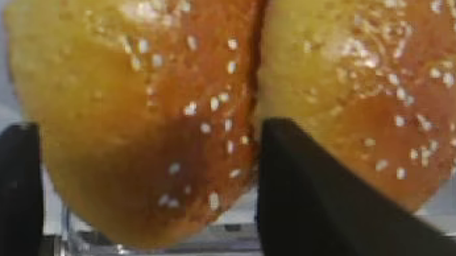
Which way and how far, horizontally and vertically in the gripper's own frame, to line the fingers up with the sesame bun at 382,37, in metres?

right 0.049 m; up 0.023 m

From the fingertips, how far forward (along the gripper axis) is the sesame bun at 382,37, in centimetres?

2.3 cm

